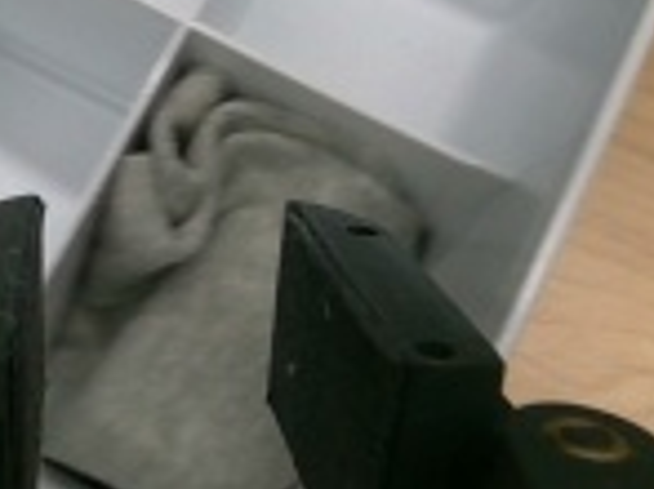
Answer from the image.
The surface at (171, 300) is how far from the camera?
Roughly 6.6 inches.
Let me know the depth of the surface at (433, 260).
The depth is 7.4 inches.
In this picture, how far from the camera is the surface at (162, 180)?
The surface at (162, 180) sits about 6.3 inches away.
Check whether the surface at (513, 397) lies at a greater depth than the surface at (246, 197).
Yes
